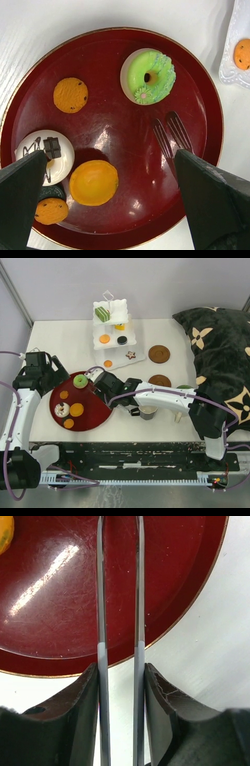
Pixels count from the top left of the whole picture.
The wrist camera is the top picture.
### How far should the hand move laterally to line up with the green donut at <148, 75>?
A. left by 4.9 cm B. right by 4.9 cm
B. right by 4.9 cm

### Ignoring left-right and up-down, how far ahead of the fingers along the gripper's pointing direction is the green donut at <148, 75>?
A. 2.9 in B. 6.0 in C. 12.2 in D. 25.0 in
B. 6.0 in

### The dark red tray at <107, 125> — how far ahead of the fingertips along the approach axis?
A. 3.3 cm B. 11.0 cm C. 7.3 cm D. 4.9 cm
B. 11.0 cm

